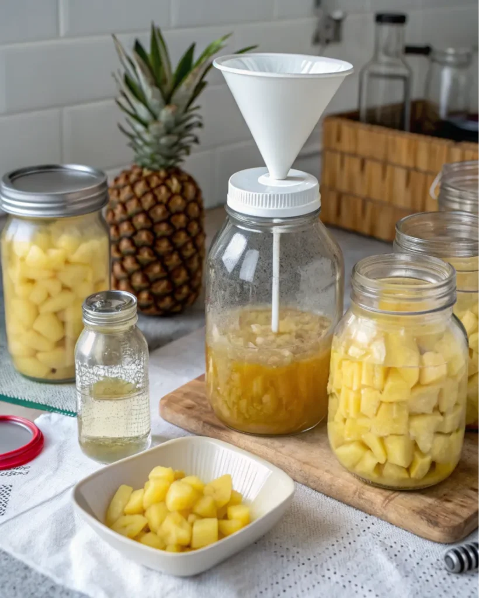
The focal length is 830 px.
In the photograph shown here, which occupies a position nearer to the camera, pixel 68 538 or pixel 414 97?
pixel 68 538

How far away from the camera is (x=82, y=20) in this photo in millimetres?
1466

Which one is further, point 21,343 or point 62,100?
point 62,100

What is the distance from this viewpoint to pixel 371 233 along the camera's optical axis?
168cm

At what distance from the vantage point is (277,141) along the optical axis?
90 cm

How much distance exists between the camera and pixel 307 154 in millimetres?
2053

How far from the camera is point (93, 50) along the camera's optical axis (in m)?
1.51

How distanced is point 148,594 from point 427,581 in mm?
253

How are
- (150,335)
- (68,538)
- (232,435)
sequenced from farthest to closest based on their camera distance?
(150,335), (232,435), (68,538)

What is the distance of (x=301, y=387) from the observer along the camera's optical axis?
953 millimetres

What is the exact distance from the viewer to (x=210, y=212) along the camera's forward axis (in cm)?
182

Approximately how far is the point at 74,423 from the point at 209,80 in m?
0.96

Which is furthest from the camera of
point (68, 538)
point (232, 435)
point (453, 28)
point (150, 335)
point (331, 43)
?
point (453, 28)

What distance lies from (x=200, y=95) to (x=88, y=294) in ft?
2.52

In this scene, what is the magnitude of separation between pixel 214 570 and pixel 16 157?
0.92m

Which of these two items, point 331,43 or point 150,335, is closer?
point 150,335

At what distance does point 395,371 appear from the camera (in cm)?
82

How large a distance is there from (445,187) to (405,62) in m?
0.65

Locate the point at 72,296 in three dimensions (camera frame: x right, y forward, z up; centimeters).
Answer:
(-22, 109, 0)

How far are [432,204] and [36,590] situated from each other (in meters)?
1.06

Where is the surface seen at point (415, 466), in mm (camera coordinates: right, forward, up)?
(178, 840, -169)

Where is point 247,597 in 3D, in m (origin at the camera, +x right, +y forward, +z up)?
(0.01, 0.74, -0.26)

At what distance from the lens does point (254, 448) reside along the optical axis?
3.14 feet
